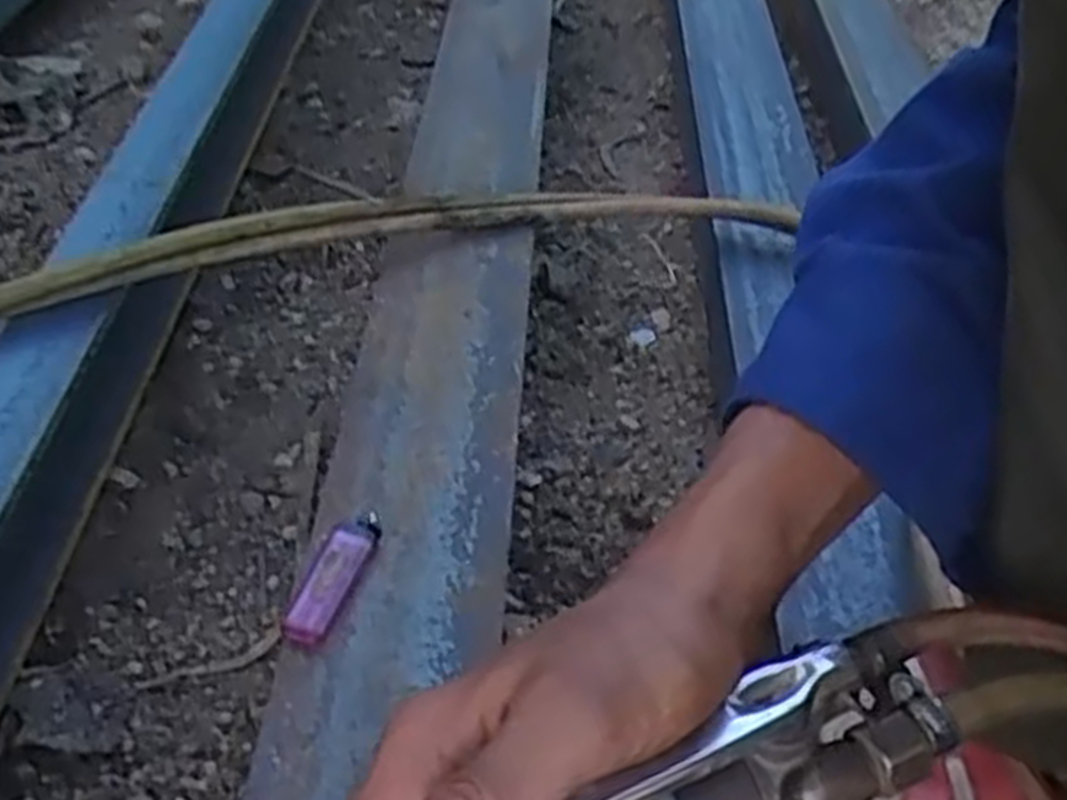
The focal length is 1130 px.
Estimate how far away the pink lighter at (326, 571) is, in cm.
53.9
